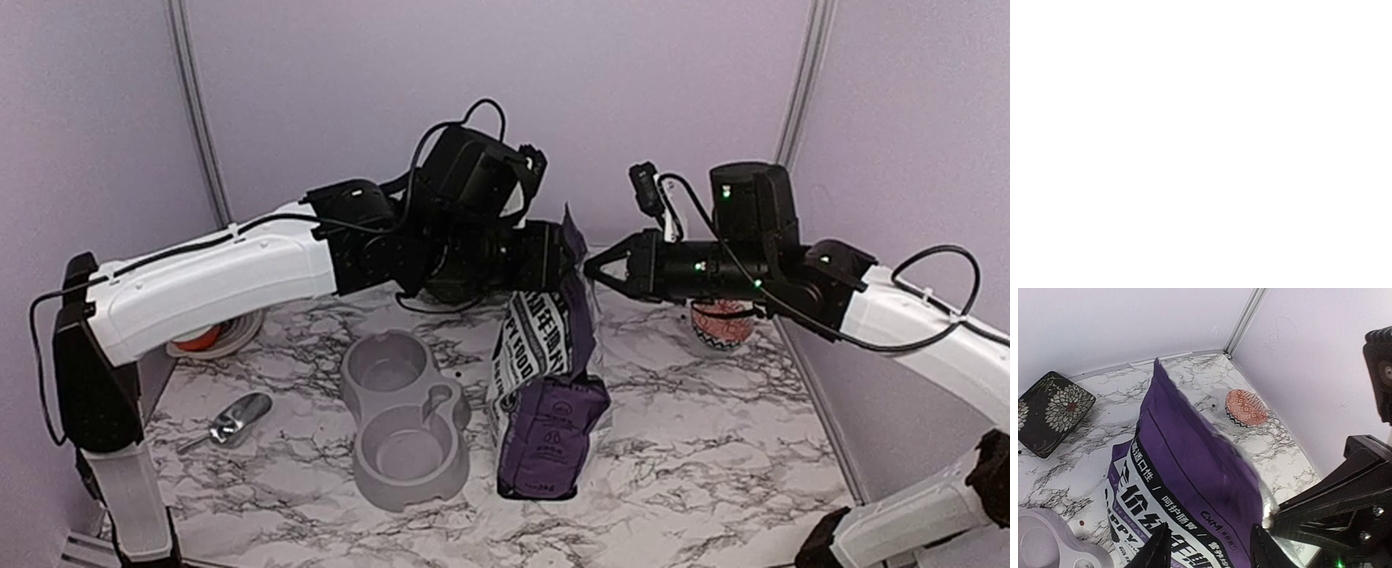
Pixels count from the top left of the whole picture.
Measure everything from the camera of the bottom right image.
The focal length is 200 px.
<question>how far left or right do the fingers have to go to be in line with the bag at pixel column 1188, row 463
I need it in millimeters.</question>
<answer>15 millimeters left.</answer>
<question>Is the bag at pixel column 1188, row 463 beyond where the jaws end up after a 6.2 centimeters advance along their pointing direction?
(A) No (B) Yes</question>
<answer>A</answer>
